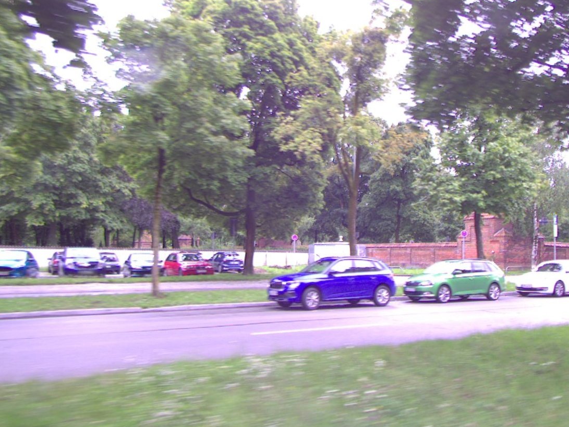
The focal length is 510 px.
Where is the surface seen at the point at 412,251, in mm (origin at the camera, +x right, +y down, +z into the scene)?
(11439, 3268, 44962)

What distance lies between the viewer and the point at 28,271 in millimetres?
21216

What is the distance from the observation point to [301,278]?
1470cm

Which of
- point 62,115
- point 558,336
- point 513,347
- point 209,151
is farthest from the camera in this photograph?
point 209,151

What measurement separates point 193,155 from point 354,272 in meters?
6.59

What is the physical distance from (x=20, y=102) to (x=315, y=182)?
13.8 m

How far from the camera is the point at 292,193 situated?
25812 millimetres

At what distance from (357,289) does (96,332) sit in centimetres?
847

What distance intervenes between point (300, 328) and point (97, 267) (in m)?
16.8

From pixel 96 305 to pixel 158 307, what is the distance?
166 centimetres

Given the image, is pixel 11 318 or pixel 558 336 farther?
pixel 11 318

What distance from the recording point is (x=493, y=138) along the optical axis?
835 inches

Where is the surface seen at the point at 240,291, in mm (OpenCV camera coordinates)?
(-1467, 2529, 17376)

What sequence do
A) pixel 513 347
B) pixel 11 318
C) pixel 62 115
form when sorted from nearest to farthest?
pixel 513 347 → pixel 11 318 → pixel 62 115

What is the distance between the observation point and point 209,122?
15.3 meters

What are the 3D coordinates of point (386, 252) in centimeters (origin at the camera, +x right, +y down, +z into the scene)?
(975, 356, 4800)

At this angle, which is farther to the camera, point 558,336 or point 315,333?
point 315,333

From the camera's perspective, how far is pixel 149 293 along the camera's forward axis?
16.0 metres

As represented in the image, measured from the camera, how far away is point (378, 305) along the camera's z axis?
1454 centimetres

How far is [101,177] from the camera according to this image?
4601 cm

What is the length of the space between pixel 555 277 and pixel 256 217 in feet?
53.4

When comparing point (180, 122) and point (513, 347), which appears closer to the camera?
point (513, 347)

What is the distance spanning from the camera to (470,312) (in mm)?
12120
